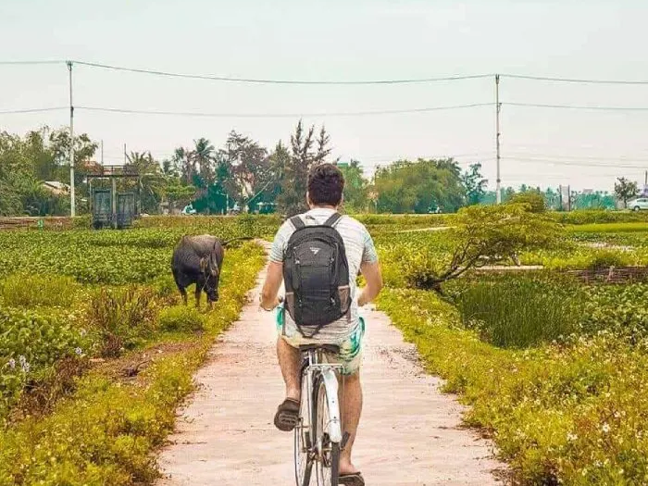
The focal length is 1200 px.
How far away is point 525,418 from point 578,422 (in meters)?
1.03

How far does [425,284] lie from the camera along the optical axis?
2714cm

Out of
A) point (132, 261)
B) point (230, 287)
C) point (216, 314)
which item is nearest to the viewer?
point (216, 314)

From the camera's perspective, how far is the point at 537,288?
986 inches

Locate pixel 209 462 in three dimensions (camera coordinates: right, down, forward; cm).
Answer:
(-79, 151, 829)

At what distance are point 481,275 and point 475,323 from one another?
30.5 feet

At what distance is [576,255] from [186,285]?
17.4 m

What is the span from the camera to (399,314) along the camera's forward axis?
1939cm

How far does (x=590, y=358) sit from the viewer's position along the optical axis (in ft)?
38.6

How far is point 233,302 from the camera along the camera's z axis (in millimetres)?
21335

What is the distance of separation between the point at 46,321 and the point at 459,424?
286 inches

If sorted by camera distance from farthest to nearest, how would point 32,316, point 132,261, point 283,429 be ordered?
point 132,261, point 32,316, point 283,429

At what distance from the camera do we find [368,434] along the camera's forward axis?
9251 millimetres

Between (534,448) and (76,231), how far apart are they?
56.2m

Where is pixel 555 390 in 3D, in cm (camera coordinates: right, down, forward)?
(198, 126, 1031)

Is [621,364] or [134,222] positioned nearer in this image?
[621,364]

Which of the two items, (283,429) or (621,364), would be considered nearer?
(283,429)

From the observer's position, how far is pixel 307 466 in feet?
23.2

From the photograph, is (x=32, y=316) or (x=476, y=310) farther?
(x=476, y=310)

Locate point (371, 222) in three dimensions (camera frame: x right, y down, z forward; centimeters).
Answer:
(291, -124, 7356)

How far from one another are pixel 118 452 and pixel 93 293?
1507 centimetres

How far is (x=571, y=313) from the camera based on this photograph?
2012 cm

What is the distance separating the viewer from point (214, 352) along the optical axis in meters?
15.1
